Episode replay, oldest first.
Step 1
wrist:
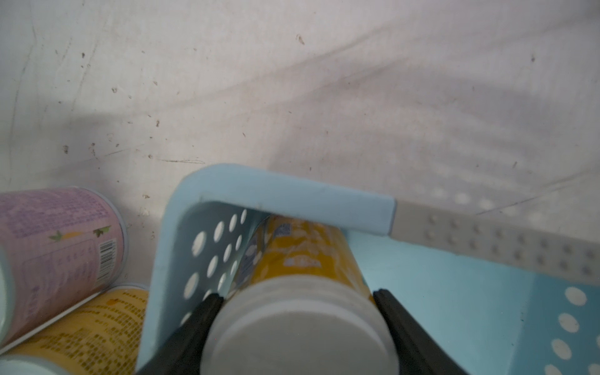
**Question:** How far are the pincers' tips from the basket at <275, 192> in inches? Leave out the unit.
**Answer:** 2.3

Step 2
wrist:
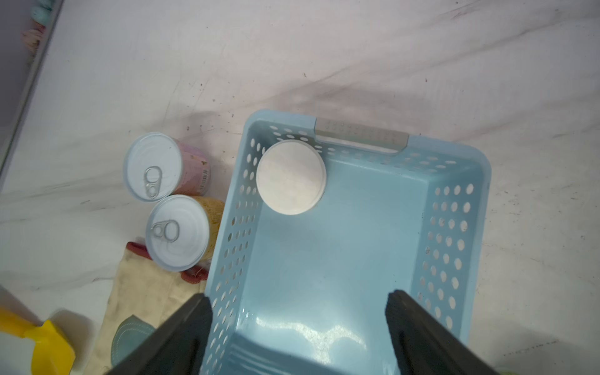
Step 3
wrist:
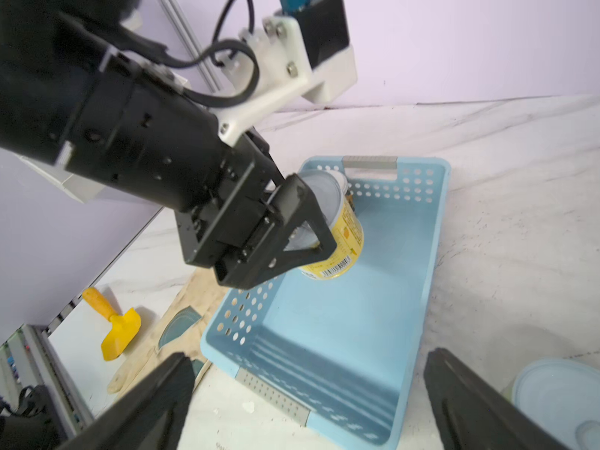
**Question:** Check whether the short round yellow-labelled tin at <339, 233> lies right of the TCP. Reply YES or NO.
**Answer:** YES.

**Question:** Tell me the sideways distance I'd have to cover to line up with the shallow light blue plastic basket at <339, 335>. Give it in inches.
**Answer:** 1.6 to the right

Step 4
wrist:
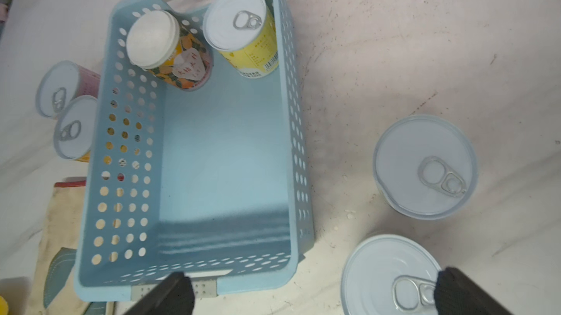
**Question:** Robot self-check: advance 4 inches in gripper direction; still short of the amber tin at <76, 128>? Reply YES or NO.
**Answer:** YES.

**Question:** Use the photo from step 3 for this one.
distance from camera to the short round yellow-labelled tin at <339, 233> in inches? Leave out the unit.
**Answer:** 7.9

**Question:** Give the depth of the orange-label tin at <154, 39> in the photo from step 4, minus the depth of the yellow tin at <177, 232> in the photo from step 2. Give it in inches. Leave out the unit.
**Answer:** 2.5

